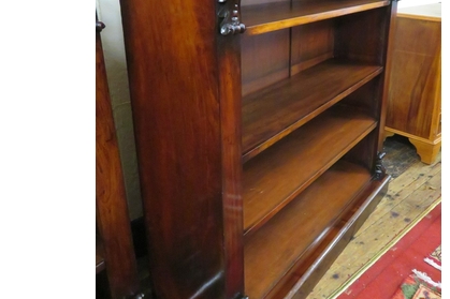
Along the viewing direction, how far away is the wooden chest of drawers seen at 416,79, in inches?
Approx. 99.9 in
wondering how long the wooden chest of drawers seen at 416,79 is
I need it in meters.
Approx. 0.657 m
